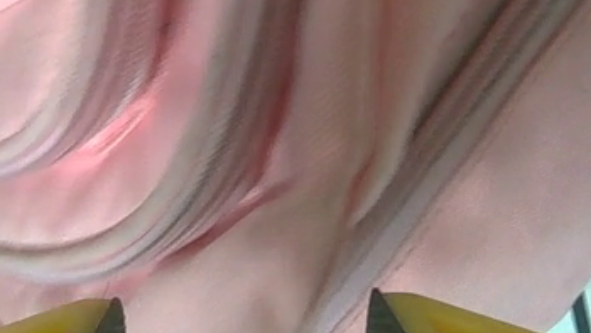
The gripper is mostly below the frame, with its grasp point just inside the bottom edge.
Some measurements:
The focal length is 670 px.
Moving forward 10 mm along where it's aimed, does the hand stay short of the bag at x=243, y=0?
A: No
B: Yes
B
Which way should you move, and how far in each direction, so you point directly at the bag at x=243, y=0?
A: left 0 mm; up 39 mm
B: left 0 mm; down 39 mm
A
